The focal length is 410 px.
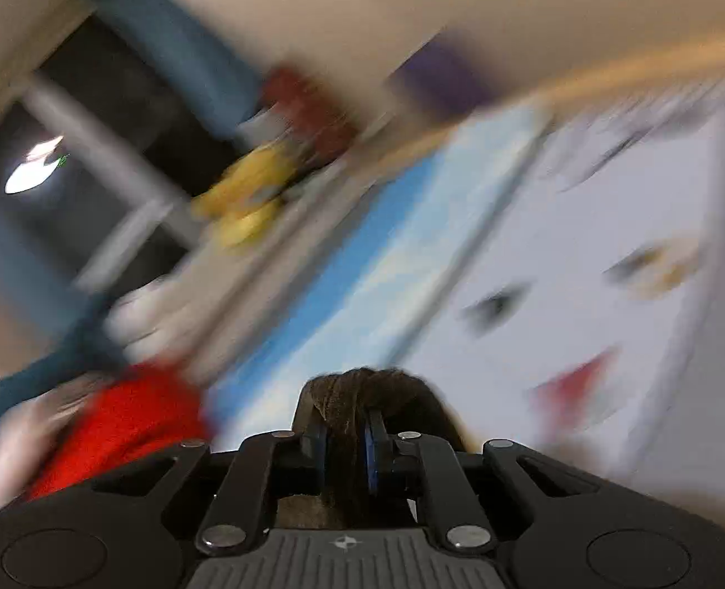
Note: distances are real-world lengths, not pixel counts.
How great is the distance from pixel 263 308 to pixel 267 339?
0.875ft

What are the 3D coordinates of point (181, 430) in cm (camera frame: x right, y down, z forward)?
(-34.2, 25.6, 71.2)

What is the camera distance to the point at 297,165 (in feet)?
4.42

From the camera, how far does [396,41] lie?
1.18 metres

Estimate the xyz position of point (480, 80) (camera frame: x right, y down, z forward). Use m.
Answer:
(0.350, -0.631, 1.085)

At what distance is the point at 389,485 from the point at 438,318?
431 millimetres

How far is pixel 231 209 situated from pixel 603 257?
1205mm

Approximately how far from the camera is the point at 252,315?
4.031 feet

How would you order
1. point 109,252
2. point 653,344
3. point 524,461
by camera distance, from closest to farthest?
1. point 524,461
2. point 653,344
3. point 109,252

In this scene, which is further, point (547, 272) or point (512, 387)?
point (547, 272)

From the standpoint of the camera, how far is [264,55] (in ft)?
4.29

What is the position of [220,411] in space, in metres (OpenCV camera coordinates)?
(-0.310, 0.255, 0.853)

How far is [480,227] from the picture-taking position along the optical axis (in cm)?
57.7

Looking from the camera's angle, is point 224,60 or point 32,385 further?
point 224,60

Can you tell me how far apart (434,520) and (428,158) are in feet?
3.33

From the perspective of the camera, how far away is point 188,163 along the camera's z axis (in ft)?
6.27

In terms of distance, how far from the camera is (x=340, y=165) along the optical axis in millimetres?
1286

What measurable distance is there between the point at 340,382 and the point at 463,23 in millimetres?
1160

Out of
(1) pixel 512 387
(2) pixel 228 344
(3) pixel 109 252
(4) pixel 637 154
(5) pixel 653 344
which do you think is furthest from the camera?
(3) pixel 109 252

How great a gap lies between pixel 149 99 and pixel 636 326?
2.25 m

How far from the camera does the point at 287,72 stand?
1.15 meters

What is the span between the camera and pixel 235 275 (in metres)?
1.22

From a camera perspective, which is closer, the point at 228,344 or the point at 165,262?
the point at 228,344
